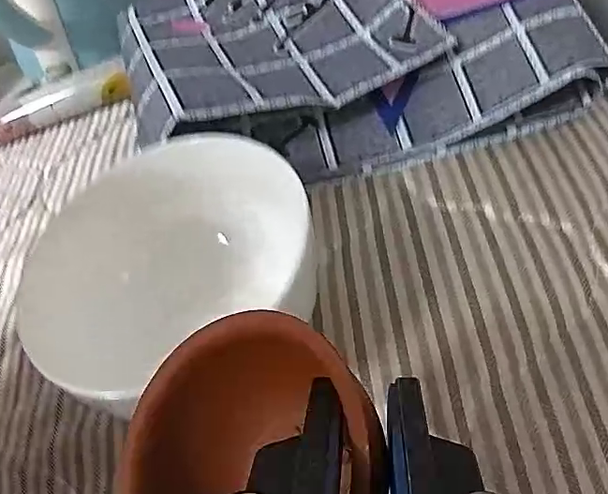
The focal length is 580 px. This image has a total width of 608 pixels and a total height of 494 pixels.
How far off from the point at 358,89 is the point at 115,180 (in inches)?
5.03

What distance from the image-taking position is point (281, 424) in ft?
0.410

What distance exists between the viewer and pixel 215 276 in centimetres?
24.3

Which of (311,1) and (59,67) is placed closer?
(311,1)

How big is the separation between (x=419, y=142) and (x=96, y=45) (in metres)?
0.277

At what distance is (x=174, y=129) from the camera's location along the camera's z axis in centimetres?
25.5

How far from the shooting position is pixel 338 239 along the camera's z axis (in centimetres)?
26.7

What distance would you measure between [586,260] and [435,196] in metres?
0.079

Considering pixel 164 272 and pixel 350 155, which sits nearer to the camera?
pixel 164 272

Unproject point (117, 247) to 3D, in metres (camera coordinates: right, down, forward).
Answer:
(-0.083, 0.000, 0.247)

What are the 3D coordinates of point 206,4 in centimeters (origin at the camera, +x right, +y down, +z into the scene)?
(-6.4, -15.3, 34.1)

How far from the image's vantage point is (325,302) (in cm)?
24.6

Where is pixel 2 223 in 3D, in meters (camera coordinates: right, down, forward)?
(-0.206, -0.016, 0.354)

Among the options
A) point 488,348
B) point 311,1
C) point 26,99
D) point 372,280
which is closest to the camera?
point 488,348

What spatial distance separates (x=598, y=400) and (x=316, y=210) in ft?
0.518

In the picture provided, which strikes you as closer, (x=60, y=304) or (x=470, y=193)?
(x=60, y=304)

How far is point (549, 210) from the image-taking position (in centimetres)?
24.6

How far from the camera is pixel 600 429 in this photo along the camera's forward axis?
7.05 inches

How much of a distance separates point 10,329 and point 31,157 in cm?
16.3

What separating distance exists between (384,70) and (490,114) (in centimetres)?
6.0

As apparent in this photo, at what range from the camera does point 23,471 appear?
0.742ft

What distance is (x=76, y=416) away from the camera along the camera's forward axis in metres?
0.239

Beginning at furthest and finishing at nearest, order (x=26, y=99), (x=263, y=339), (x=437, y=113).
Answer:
1. (x=26, y=99)
2. (x=437, y=113)
3. (x=263, y=339)
